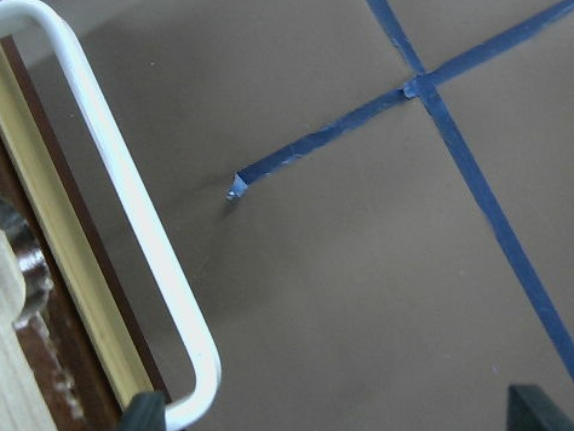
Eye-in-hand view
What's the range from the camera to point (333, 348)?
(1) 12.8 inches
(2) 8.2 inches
(1) 12.8 inches
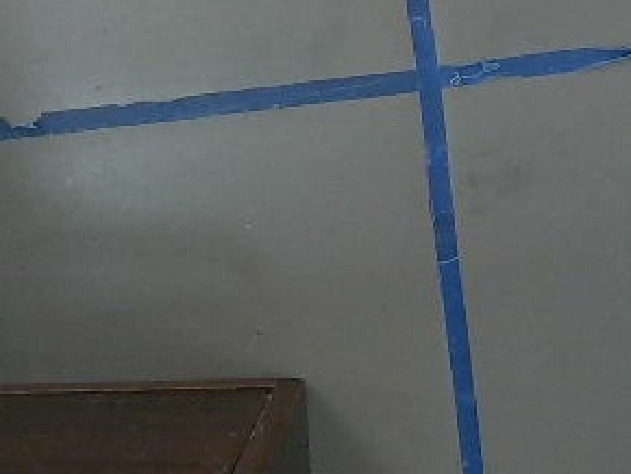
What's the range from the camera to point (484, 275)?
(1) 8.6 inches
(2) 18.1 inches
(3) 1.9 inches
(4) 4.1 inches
(2) 18.1 inches
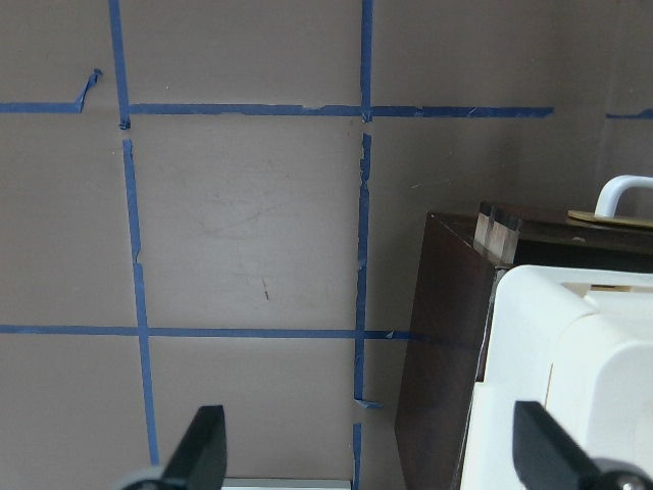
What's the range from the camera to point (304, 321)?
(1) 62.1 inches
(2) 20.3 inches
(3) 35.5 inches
(2) 20.3 inches
